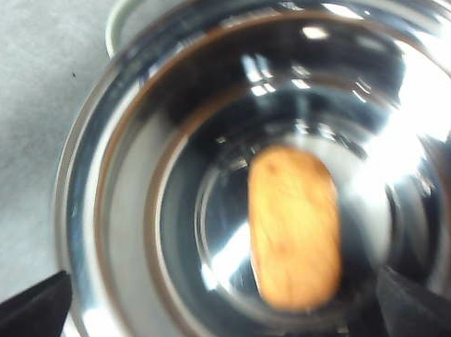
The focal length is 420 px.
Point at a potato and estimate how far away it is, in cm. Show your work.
Location: (293, 200)
Edge pixels: (291, 148), (298, 310)
Apparent span = √((298 - 291)² + (310 - 148)²) = 162 px
Real span ≈ 9.2 cm
Depth = focal length · real span / apparent span = 420 · 9.2 / 162 = 23.9 cm
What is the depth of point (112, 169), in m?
0.23
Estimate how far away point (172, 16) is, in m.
0.22
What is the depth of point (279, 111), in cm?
26.2
